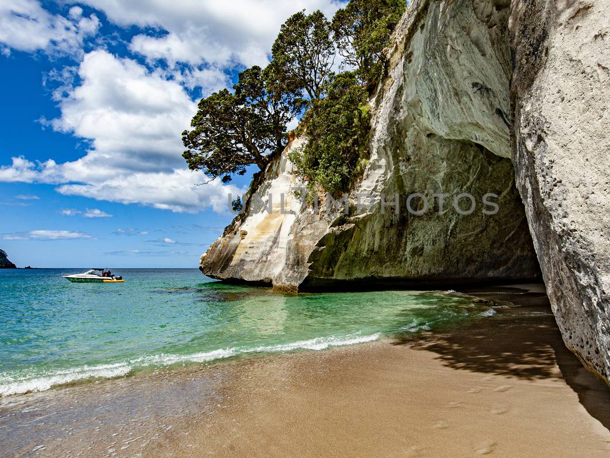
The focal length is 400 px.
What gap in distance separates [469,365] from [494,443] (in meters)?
2.39

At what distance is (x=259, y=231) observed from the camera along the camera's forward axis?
69.6 feet

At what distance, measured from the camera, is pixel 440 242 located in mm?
15615

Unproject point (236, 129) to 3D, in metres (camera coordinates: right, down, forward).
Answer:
(-3.82, -5.81, 23.41)

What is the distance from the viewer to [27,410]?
4.75 meters

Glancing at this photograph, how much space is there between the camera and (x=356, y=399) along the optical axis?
423cm

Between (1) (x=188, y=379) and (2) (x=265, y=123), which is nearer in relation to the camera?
(1) (x=188, y=379)

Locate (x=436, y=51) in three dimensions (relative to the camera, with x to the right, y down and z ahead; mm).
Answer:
(3246, -4378, 9119)

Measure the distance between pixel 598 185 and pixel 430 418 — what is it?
7.96 feet

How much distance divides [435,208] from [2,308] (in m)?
16.7

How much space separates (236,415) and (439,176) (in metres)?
12.0

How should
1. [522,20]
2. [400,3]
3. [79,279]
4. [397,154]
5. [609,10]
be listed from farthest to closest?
[79,279]
[400,3]
[397,154]
[522,20]
[609,10]

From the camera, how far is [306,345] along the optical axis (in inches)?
277

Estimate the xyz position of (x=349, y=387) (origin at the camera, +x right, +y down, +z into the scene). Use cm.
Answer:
(54, 179, 464)

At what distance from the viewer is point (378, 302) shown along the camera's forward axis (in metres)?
12.9

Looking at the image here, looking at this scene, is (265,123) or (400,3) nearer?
(400,3)

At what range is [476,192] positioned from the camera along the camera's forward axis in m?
14.1

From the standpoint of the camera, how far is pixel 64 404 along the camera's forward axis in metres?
4.84

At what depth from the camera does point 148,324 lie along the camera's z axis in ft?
34.9

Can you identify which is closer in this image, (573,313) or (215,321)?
(573,313)

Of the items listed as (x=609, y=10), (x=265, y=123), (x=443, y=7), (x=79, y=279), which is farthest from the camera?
(x=79, y=279)

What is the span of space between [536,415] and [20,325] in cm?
1239

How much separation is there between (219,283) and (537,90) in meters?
25.5
